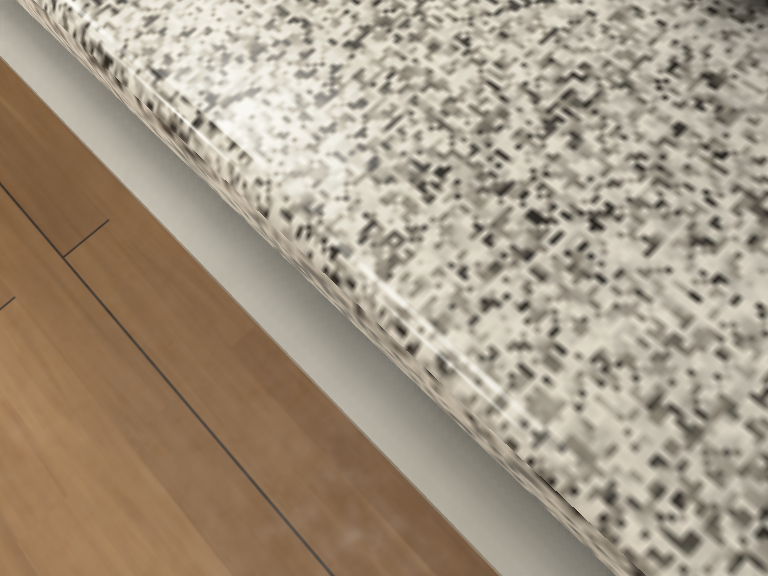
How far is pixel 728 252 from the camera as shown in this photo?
11.44 inches

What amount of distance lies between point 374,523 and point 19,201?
110.2 cm

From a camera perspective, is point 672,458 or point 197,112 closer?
point 672,458

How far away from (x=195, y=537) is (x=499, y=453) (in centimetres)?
105.4

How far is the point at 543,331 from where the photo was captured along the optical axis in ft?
0.94

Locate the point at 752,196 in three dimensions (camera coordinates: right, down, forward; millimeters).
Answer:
(168, -42, 300)

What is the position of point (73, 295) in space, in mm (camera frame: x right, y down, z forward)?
(-670, 16, 1421)

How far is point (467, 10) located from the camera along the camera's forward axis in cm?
36.3

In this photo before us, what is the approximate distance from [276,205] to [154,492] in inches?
42.01

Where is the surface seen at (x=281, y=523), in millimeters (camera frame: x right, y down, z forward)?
(-185, 424, 1186)

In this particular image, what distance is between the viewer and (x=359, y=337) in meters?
0.37

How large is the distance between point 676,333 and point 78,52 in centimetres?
38.4

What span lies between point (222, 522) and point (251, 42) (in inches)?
40.37

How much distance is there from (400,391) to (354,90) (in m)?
0.16

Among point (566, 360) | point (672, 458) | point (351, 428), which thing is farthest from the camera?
point (351, 428)

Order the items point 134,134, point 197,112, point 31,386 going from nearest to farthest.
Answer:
point 197,112, point 134,134, point 31,386

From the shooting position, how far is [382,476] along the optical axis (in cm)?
119.7

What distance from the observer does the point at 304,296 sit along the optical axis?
1.259ft

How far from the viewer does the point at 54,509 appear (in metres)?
1.24

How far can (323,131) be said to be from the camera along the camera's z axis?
0.34 meters

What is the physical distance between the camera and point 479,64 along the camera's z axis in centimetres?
34.7

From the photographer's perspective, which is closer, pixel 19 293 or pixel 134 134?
pixel 134 134
